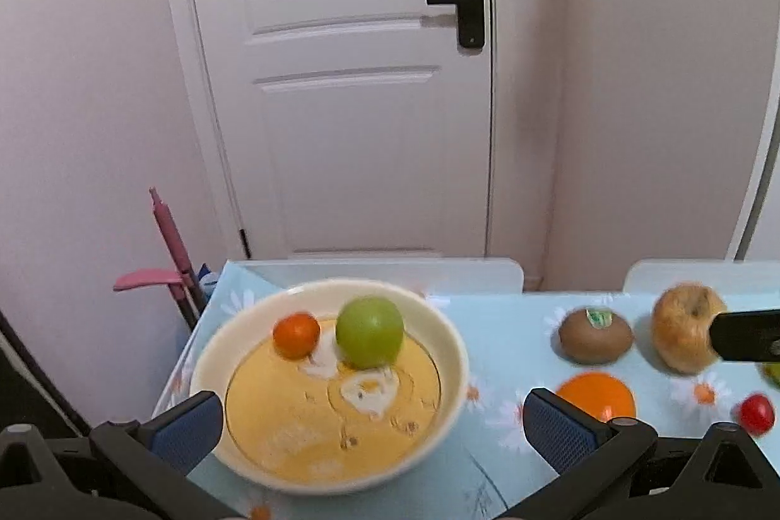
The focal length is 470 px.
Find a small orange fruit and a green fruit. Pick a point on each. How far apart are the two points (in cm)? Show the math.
Small orange fruit: pixel (296, 333), depth: about 36.0 cm
Green fruit: pixel (370, 324), depth: about 34.3 cm
Difference across the image: about 5.8 cm
Depth difference = 36.0 - 34.3 = 1.7 cm
Straight-line distance = sqrt(difference across the image^2 + depth difference^2) = sqrt(5.8^2 + 1.7^2) = 6.0 cm
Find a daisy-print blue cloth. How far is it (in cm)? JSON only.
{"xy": [485, 467], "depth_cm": 29.1}
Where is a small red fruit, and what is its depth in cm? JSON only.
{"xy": [755, 413], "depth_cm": 26.3}
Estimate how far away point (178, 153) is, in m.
1.144
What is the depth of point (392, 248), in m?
1.450
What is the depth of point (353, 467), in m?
0.292
